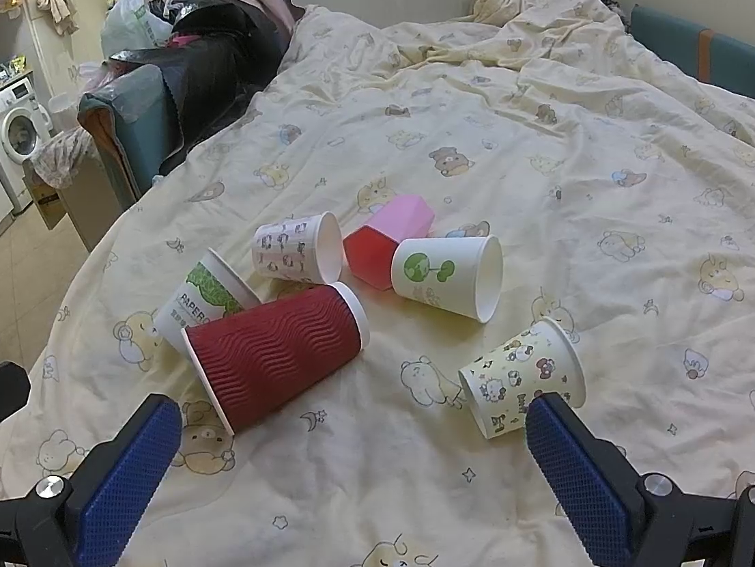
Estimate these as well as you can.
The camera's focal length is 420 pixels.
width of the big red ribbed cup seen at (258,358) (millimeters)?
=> 70 mm
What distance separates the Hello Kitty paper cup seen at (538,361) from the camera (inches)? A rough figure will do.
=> 10 in
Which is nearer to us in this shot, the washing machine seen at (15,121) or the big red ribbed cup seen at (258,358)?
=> the big red ribbed cup
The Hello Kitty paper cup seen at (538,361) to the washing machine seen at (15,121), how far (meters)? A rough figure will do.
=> 3.10 m
